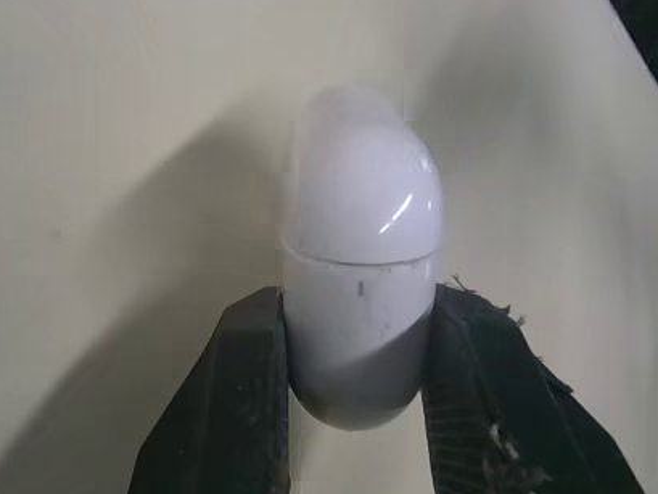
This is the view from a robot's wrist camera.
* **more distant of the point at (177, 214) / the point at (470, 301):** the point at (177, 214)
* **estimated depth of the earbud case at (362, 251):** 0.074 m
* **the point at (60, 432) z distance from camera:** 0.083 m
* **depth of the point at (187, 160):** 0.115 m
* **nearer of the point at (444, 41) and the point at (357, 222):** the point at (357, 222)
